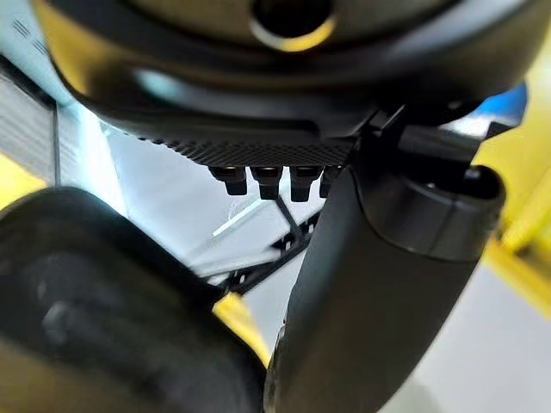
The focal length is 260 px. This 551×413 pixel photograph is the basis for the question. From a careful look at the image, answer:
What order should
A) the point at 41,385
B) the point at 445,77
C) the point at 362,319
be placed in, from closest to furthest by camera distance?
the point at 445,77 < the point at 362,319 < the point at 41,385

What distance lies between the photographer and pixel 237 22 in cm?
4.2

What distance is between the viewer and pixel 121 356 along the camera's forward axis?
15.7cm

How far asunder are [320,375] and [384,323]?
0.03m

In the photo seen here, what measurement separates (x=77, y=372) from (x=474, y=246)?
18.2cm

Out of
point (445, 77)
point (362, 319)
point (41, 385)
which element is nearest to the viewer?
point (445, 77)

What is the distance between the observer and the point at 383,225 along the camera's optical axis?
5.5cm

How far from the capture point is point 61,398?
0.12 m

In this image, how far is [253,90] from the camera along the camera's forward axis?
0.162ft

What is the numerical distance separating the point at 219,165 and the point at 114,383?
0.14 metres

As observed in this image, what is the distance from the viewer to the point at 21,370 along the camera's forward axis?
113 millimetres

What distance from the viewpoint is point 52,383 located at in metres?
0.12

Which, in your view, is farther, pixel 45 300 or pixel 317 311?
pixel 45 300

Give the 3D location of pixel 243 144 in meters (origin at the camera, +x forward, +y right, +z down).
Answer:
(0.069, -0.011, -0.019)

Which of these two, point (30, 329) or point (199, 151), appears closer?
point (199, 151)

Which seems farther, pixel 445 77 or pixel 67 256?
pixel 67 256

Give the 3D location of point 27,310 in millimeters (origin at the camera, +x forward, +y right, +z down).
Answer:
(122, -121, 43)

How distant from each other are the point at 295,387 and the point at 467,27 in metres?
0.10

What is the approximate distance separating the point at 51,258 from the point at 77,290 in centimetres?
2.2

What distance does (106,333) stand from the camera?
0.502 feet

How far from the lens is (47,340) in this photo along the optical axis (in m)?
0.13

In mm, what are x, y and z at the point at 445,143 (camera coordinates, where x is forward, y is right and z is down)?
(53, 32, -15)
